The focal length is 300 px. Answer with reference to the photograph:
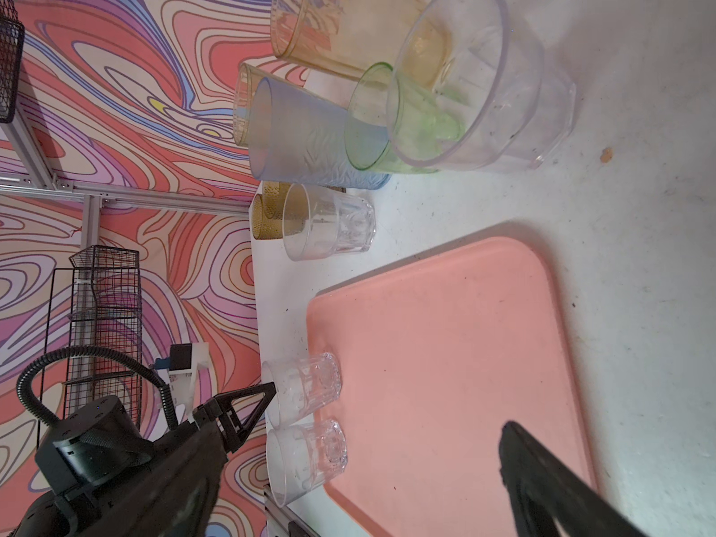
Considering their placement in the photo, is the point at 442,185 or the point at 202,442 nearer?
the point at 202,442

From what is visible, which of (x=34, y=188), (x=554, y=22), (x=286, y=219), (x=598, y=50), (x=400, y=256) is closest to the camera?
(x=598, y=50)

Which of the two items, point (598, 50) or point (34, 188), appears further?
point (34, 188)

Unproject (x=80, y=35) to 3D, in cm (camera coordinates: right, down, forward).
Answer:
(-42.8, -33.8, 45.7)

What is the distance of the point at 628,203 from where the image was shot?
0.16m

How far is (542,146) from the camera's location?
184 mm

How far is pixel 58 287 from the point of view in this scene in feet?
2.17

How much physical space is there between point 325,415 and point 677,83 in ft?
1.58

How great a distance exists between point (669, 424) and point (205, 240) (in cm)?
94.6

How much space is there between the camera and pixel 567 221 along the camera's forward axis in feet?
0.62

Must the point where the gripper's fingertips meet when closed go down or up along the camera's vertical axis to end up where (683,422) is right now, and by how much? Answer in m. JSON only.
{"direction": "down", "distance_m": 0.019}

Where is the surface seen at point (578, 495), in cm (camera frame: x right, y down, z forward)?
(4.7, 4.5, 6.4)

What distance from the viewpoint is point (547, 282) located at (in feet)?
0.62

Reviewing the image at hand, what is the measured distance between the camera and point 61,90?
52.9 centimetres

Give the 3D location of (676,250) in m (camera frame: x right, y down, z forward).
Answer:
(0.155, -0.008, 0.148)

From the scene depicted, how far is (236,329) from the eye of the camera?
84.2 cm

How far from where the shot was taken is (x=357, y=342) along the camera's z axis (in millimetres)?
387

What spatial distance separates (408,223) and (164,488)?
276 millimetres

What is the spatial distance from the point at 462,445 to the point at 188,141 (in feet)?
2.50

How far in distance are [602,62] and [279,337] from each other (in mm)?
633

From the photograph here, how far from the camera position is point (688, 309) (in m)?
0.14

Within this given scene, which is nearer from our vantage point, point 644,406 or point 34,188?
point 644,406

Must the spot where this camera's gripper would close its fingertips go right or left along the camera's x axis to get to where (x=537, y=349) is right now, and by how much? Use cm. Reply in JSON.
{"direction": "right", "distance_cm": 12.1}

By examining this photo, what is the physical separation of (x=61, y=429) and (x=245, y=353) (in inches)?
21.13

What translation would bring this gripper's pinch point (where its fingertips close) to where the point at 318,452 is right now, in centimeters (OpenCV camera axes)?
(-4.9, 17.4, 29.5)

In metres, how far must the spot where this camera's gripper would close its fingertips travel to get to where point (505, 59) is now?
0.15

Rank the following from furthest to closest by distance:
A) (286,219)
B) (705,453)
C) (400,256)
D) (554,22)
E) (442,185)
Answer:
(286,219)
(400,256)
(442,185)
(554,22)
(705,453)
